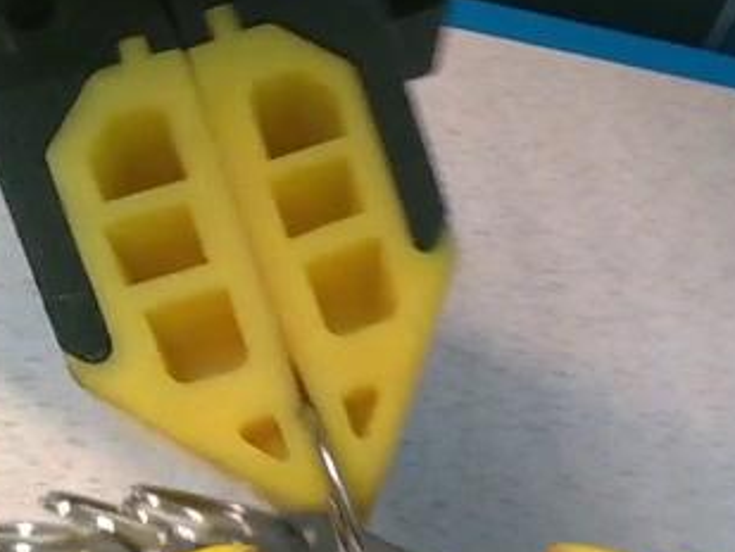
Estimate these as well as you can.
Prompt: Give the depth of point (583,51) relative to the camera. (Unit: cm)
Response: 68 centimeters

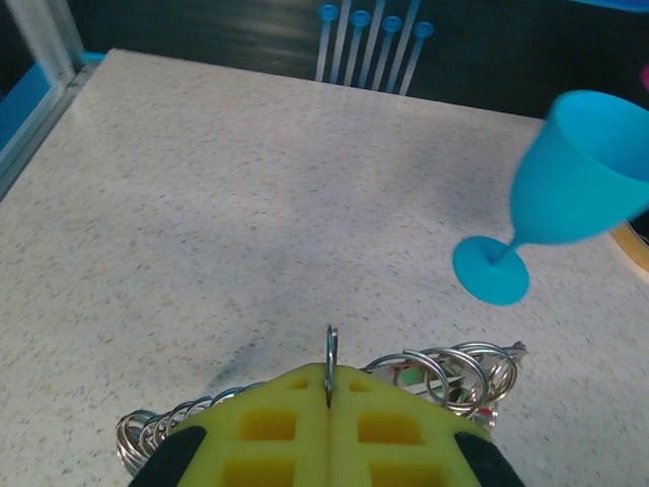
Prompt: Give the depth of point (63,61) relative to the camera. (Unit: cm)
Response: 47 centimeters

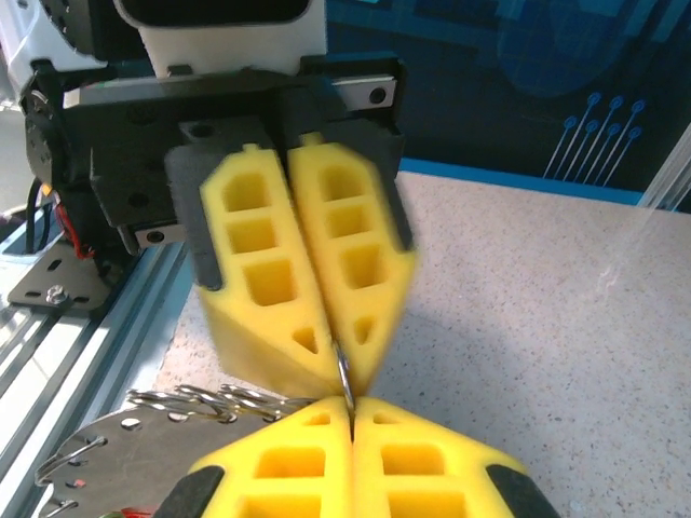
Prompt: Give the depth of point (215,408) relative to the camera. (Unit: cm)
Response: 10 centimeters

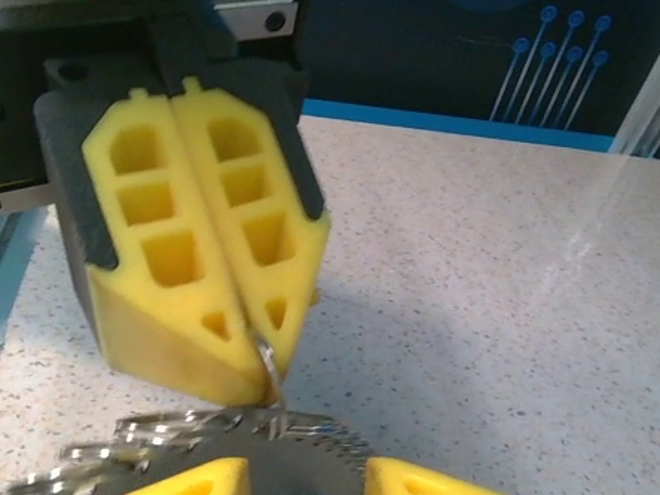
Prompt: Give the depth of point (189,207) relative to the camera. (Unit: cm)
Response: 11 centimeters

